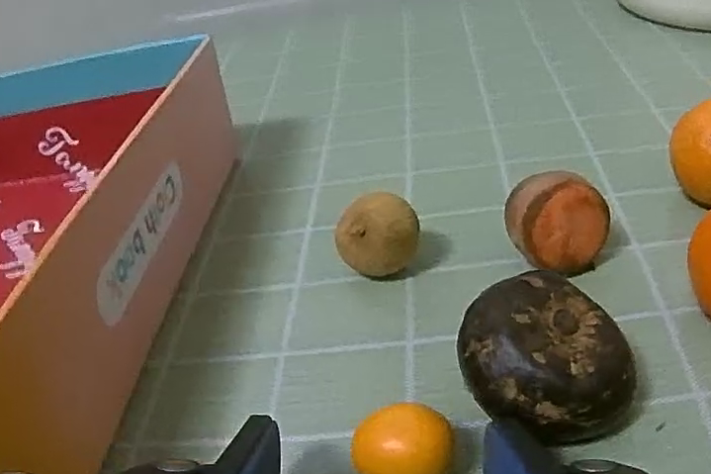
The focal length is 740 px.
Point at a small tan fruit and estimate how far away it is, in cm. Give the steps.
Location: (377, 233)
Opposite edges: (348, 266), (410, 204)
Size in the image = √((410 − 348)² + (266 − 204)²) = 88 px
Actual size ≈ 2.7 cm
Distance from the camera = focal length × actual size ÷ size in the image = 740 × 2.7 ÷ 88 = 22.7 cm
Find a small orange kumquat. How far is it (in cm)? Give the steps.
Location: (400, 449)
Opposite edges: (351, 442), (455, 455)
Size in the image = √((455 − 351)² + (455 − 442)²) = 105 px
Actual size ≈ 2.3 cm
Distance from the camera = focal length × actual size ÷ size in the image = 740 × 2.3 ÷ 105 = 16.2 cm
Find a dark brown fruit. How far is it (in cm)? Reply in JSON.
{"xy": [544, 360], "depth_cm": 16.0}
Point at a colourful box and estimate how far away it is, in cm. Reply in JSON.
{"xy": [145, 254], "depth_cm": 22.1}
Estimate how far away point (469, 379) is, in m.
0.168
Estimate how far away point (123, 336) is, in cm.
20.2
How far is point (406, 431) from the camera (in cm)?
15.7
